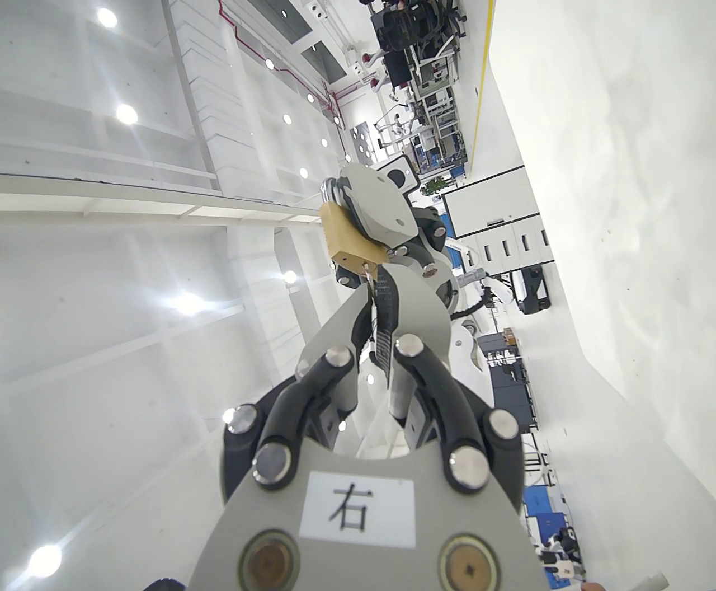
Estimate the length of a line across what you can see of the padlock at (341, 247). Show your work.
Physical size: about 2.6 cm
Endpoints: (331, 259), (358, 230)
Apparent size = sqrt((358 - 331)^2 + (259 - 230)^2) = 40 px
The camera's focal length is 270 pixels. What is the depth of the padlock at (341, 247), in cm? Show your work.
Depth = focal length * physical size / apparent size = 270 * 2.6 / 40 = 17.6 cm
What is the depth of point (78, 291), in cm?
238.0
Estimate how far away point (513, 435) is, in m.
0.073
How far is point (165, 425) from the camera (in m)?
2.772
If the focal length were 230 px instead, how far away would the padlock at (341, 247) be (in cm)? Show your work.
Depth = focal length * physical size / apparent size = 230 * 2.6 / 40 = 14.9 cm
